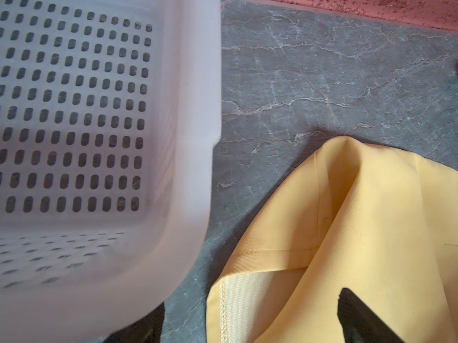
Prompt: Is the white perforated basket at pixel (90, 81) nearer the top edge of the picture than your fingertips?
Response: yes

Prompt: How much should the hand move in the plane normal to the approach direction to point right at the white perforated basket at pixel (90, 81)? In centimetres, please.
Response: left 13.4 cm, up 8.1 cm

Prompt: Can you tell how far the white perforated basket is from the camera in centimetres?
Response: 17.2 cm

